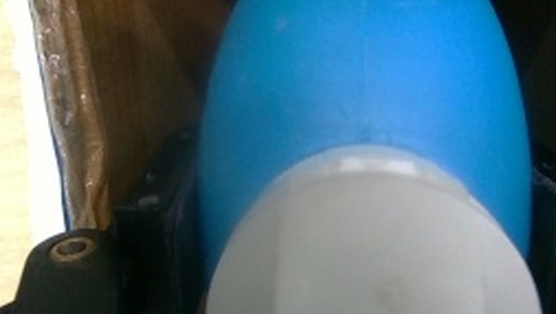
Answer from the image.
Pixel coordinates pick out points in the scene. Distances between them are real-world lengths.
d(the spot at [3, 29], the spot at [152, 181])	10 in
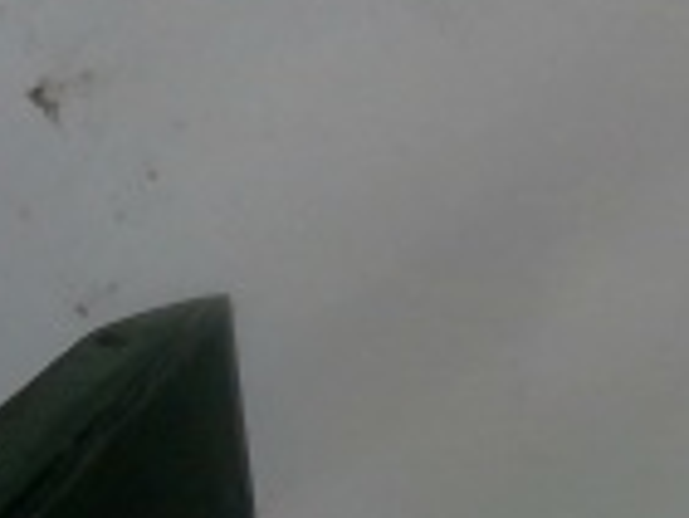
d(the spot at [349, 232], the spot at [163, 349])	5 in
